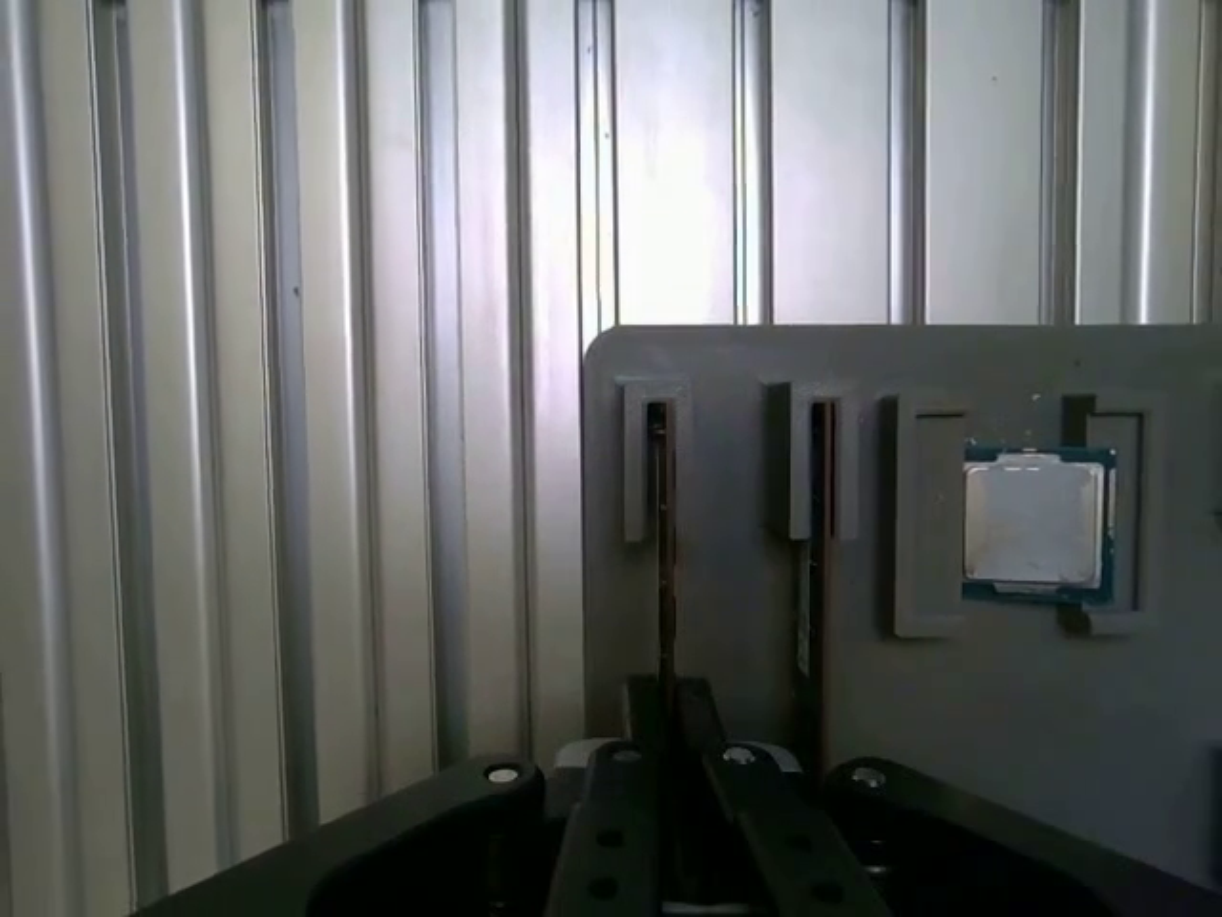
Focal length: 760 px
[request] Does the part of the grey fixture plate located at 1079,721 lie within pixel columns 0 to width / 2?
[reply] No.
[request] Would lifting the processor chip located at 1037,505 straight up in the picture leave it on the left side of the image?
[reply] No.
